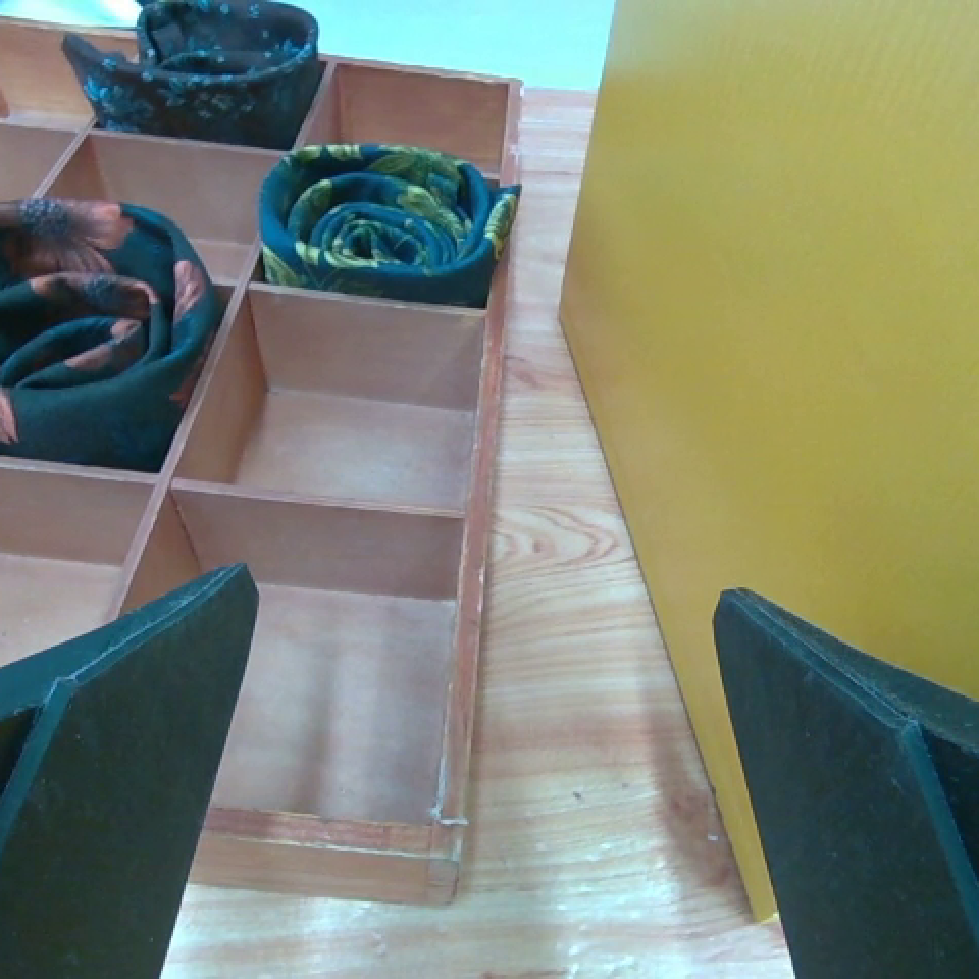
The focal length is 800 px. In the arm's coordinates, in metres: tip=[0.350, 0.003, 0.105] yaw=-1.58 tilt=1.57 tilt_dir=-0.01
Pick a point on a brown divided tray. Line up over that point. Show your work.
Brown divided tray: pixel (333, 457)
Where the gripper would land: (472, 702)
Gap right in the picture ≈ -0.052 m
Gap up in the picture ≈ 0.110 m
Picture right, in the arm's axes = (cos(yaw), sin(yaw)) = (cos(-1.58), sin(-1.58)) = (-0.009, -1.000)
Picture up, in the arm's axes = (-sin(yaw), cos(yaw)) = (1.000, -0.009)
Move = gap right * picture right + gap up * picture up = -0.052 * (-0.009, -1.000) + 0.110 * (1.000, -0.009) = (0.110, 0.051) m
Target = tip + move = (0.350, 0.003) + (0.110, 0.051) = (0.460, 0.054) m
Length of the move = sqrt(0.110^2 + 0.051^2) = 0.121 m
Lined up before moving (within 0.02 m)? 0.121 >= 0.02, so no
